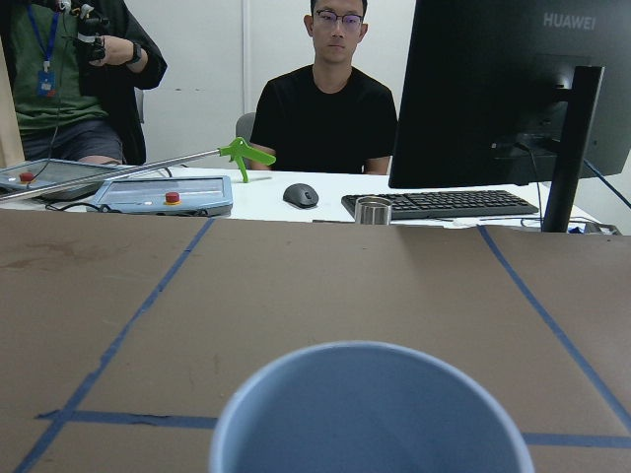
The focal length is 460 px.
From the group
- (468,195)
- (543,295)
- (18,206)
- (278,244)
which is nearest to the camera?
(543,295)

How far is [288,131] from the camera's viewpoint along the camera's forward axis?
4.935 feet

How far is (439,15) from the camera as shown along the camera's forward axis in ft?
2.12

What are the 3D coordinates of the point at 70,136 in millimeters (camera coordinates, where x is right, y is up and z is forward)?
(-848, 340, 1569)

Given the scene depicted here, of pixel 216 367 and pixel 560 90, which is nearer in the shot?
pixel 216 367

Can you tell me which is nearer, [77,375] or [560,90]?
[77,375]

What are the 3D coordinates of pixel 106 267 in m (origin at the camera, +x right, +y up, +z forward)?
(-0.242, -0.038, 0.526)

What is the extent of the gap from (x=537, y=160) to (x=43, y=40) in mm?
1615

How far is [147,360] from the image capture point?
37.4cm

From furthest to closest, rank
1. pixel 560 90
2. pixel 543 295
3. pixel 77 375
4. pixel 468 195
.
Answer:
1. pixel 468 195
2. pixel 560 90
3. pixel 543 295
4. pixel 77 375

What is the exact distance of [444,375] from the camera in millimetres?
164

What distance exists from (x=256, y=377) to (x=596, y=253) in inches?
23.42

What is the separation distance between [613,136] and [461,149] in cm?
32.9

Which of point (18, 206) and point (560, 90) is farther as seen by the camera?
point (18, 206)

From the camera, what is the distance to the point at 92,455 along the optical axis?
0.28 meters

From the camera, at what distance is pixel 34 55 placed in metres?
1.55

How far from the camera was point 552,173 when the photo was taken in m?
0.75

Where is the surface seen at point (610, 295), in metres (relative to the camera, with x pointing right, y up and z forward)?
(0.325, -0.067, 0.503)

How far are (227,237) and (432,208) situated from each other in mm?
574

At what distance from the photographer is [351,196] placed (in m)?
1.09

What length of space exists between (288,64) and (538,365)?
2.31 metres

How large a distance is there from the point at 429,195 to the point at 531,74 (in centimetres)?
43.5

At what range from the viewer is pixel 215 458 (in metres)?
0.15
